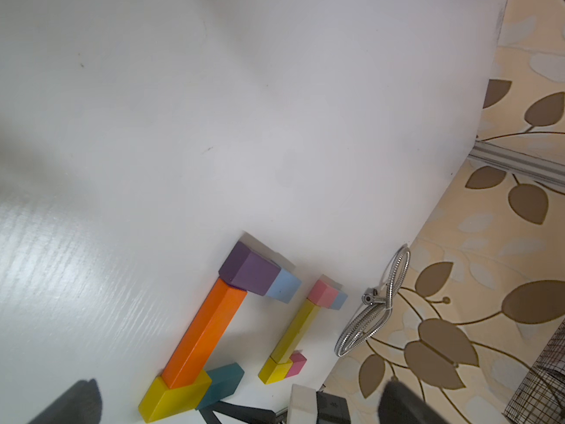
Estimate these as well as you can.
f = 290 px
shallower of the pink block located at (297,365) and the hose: the pink block
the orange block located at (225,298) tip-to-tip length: 9.0 cm
